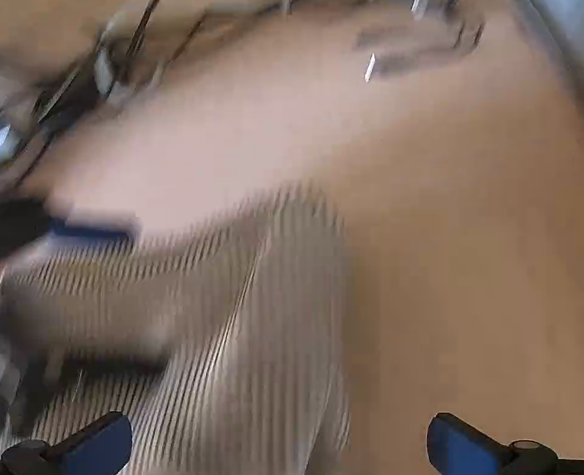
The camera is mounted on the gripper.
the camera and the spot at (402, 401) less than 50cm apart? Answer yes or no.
yes
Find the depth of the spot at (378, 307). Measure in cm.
22cm
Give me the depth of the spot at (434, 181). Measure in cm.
24cm
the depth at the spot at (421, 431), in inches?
7in
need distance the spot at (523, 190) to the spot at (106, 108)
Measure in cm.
37cm
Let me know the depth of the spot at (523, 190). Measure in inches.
9in
